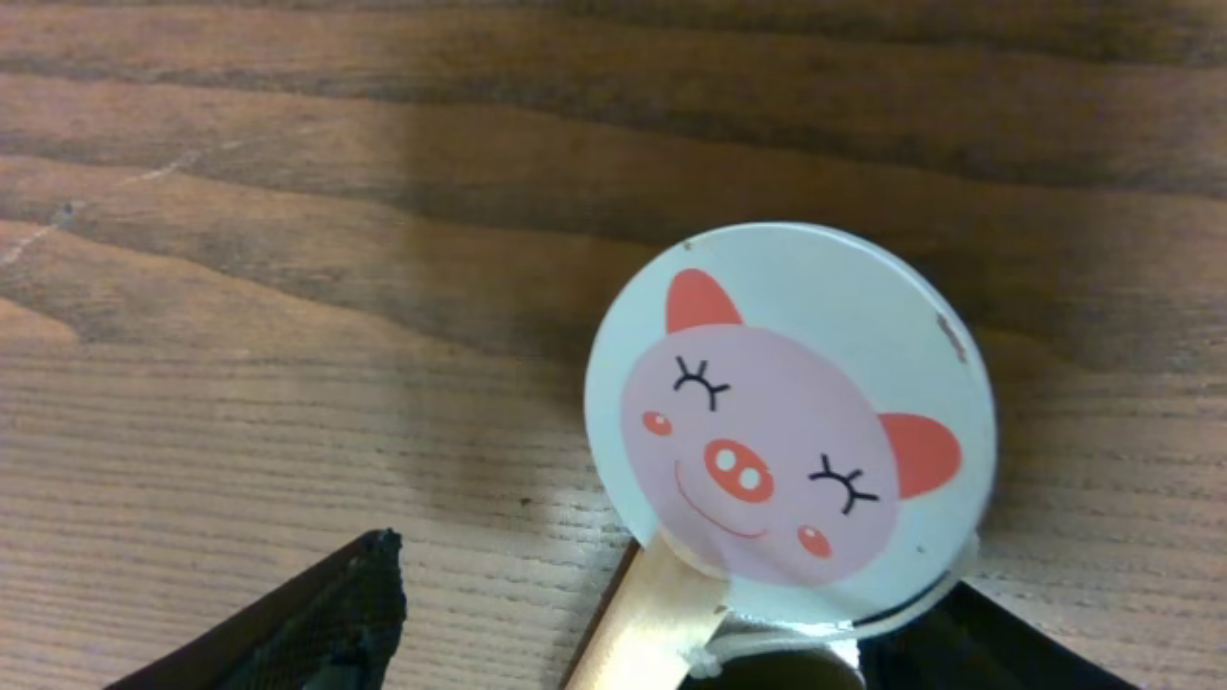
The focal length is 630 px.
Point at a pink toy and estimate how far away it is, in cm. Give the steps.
Location: (725, 403)
Endpoints: (633, 371), (890, 535)
Size in pixels = sqrt((890 - 633)**2 + (535 - 371)**2) = 305 px
True size ~ 3.4 cm
Depth = focal length * true size / size in pixels = 630 * 3.4 / 305 = 7.0 cm
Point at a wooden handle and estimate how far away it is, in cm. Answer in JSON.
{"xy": [666, 612], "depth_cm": 8.4}
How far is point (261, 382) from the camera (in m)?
0.109
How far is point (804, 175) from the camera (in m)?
0.082
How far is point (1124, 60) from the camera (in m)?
0.072
